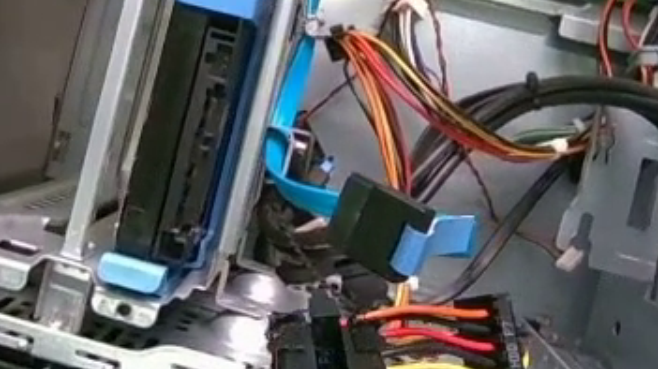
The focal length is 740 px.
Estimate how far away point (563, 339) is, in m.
0.326
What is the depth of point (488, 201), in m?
0.328
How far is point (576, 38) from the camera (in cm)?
32.4
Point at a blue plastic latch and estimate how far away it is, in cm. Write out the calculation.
Pixel: (126, 272)
Edge pixels: (100, 266), (165, 283)
Span in the image = √((165 − 100)² + (283 − 266)²) = 67 px
Actual span ≈ 1.7 cm
Distance = focal length × actual span / span in the image = 740 × 1.7 / 67 = 18.8 cm
